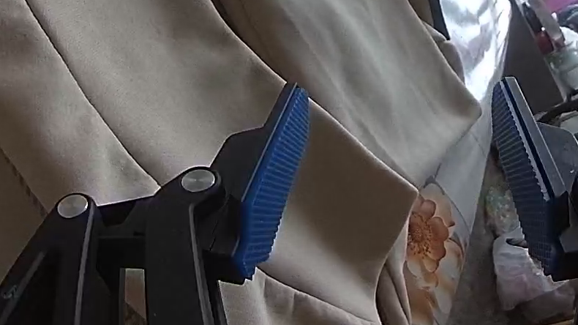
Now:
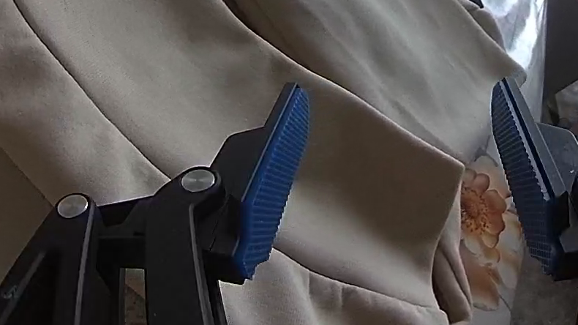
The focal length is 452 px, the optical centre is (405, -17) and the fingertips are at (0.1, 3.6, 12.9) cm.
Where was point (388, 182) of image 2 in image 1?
[346, 198]
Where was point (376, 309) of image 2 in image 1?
[324, 319]
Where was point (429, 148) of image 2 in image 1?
[387, 170]
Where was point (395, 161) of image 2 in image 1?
[355, 179]
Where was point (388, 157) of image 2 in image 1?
[349, 174]
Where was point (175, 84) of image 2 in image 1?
[159, 78]
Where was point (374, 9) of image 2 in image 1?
[351, 28]
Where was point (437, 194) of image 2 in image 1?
[390, 215]
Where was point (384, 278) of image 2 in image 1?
[334, 290]
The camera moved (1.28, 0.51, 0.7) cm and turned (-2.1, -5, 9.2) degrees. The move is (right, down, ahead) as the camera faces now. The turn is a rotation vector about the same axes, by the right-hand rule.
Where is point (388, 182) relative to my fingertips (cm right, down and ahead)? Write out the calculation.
Same point in image 1: (346, 198)
Lens distortion: large, but it has little effect on this depth
Corrected for the turn = (346, 198) rotated by (2.1, 5, -9.2) degrees = (419, 181)
Parallax in x = 419 - 388 = 31 px
Pixels from centre = 419 - 405 = 14 px
Depth = (focal length × move right - pixels from centre × move ahead) / parallax = (452 × 1.28 - 14 × 0.7) / 31 = (578.56 - 9.8) / 31 = 568.76 / 31 = 18.3 cm
Right of the camera ≈ -0.8 cm
Down from the camera ≈ 8.7 cm
From the fingertips = (right, down, depth) - fingertips = (-0.8, 8.7, 18.3) - (0.1, 3.6, 12.9) = (-0.9, 5.1, 5.4) cm
Is that point where the fingertips would close? no
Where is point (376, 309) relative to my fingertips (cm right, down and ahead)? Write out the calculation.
Same point in image 1: (324, 319)
Lens distortion: large, but it has little effect on this depth
Corrected for the turn = (324, 319) rotated by (2.1, 5, -9.2) degrees = (417, 297)
Parallax in x = 417 - 376 = 41 px
Pixels from centre = 417 - 405 = 12 px
Depth = (focal length × move right - pixels from centre × move ahead) / parallax = (452 × 1.28 - 12 × 0.7) / 41 = (578.56 - 8.4) / 41 = 570.16 / 41 = 13.9 cm
Right of the camera ≈ -1.1 cm
Down from the camera ≈ 12.4 cm
From the fingertips = (right, down, depth) - fingertips = (-1.1, 12.4, 13.9) - (0.1, 3.6, 12.9) = (-1.2, 8.8, 1.0) cm
Is that point where the fingertips would close? no
